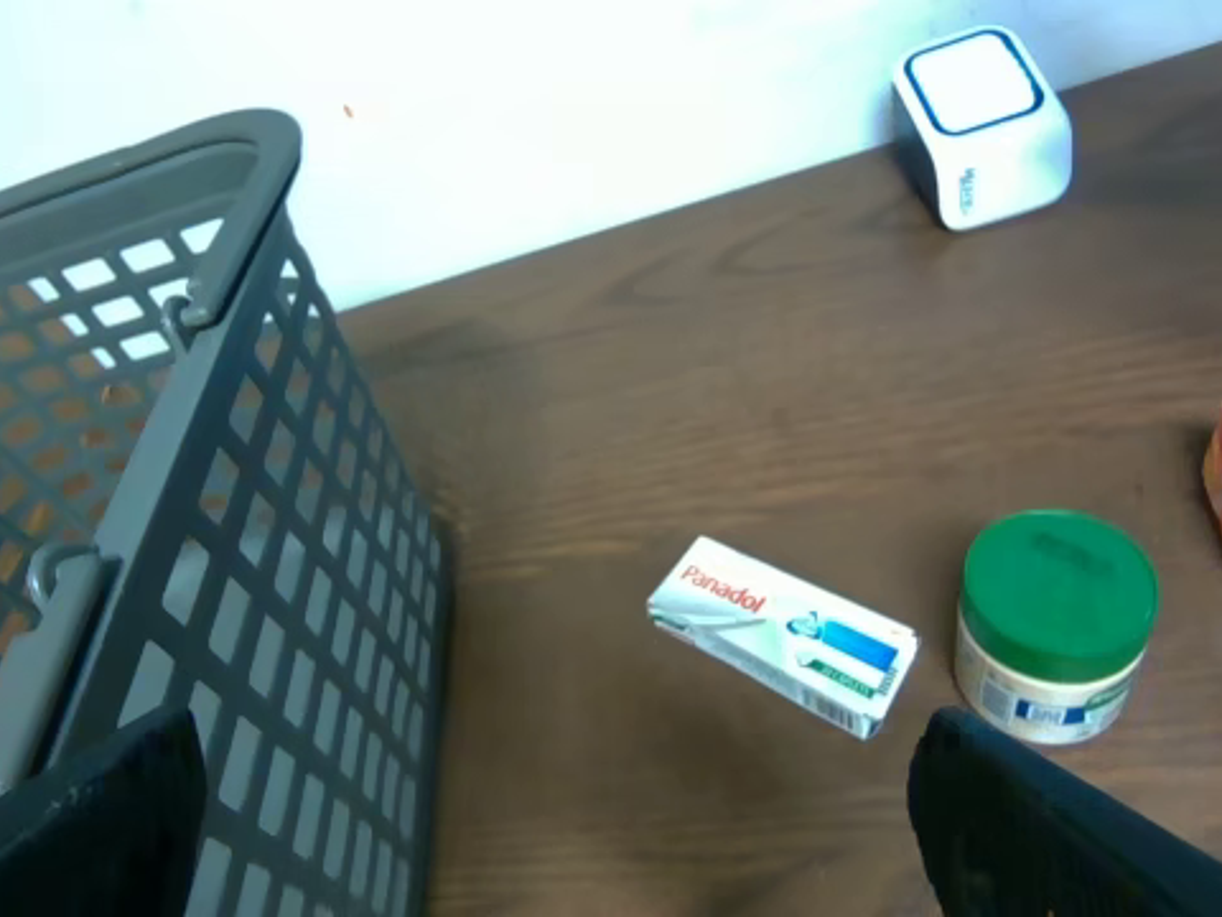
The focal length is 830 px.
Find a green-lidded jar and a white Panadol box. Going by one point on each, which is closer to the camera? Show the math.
Green-lidded jar: at (1057, 597), depth ≈ 30.7 cm
White Panadol box: at (782, 627), depth ≈ 39.2 cm
Comparison: 30.7 < 39.2
Closer: green-lidded jar
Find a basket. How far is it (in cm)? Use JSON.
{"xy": [70, 459], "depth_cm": 47.3}
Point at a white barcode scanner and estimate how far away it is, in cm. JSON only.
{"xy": [986, 128], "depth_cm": 54.1}
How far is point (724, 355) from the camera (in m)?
0.568
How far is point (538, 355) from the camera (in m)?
0.631
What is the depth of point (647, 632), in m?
0.447
